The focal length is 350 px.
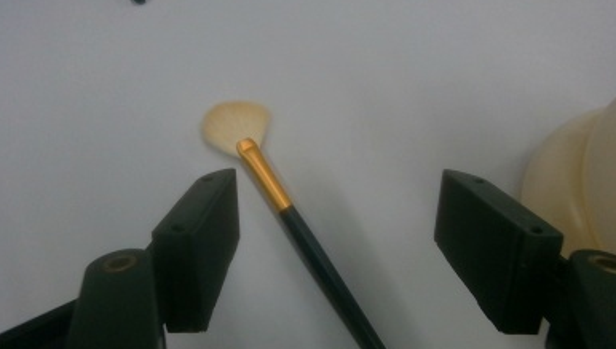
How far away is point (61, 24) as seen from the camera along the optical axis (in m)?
0.170

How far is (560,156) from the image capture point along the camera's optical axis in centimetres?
13.6

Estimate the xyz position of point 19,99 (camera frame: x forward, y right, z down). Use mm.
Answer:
(156, -132, -34)

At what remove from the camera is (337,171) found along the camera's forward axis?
159 mm

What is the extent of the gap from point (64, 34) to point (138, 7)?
3.8 cm

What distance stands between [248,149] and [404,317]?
96mm

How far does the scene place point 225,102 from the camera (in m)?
0.162

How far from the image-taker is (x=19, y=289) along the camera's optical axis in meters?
0.133

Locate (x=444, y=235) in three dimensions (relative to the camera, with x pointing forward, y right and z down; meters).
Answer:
(0.100, 0.039, 0.017)

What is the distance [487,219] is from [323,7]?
0.497ft

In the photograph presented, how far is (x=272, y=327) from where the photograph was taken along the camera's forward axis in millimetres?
137

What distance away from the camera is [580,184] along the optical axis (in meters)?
0.125

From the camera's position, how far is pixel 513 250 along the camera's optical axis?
0.071 meters

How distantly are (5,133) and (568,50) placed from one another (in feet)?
0.942

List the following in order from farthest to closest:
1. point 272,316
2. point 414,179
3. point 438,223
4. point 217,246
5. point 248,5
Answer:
point 248,5
point 414,179
point 272,316
point 438,223
point 217,246

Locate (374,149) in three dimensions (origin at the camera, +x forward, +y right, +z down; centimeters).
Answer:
(16.4, 3.1, -1.2)

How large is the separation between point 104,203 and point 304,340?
0.328 ft

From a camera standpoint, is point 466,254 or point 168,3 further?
point 168,3

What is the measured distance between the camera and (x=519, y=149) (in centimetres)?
17.0

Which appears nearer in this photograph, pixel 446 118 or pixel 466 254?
pixel 466 254

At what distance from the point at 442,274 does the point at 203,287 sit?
0.371ft

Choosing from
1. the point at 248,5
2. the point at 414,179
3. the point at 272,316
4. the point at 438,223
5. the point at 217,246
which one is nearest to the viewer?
the point at 217,246

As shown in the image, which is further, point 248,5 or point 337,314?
point 248,5
